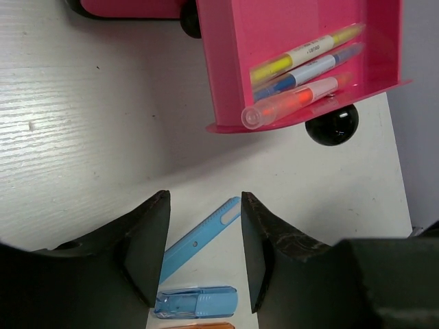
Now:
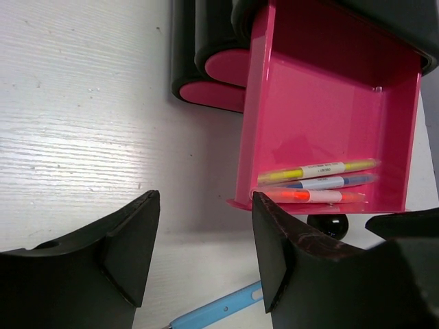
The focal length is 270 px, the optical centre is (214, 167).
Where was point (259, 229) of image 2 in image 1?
on the gripper
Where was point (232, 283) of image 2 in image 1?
[197, 213]
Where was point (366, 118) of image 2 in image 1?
out of view
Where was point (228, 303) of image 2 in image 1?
[198, 237]
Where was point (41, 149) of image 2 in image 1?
out of view
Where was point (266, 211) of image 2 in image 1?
on the gripper
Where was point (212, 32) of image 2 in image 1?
out of view
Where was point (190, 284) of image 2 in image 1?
hidden
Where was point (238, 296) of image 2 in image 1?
[207, 226]
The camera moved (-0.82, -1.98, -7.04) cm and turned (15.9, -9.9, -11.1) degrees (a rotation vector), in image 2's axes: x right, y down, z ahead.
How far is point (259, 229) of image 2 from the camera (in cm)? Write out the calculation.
In image 1: it moves with the camera, so can't triangulate
Depth by eye ~ 12.2 cm
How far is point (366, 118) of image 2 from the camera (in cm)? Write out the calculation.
In image 1: out of view, so can't triangulate
Depth by eye ~ 24.9 cm
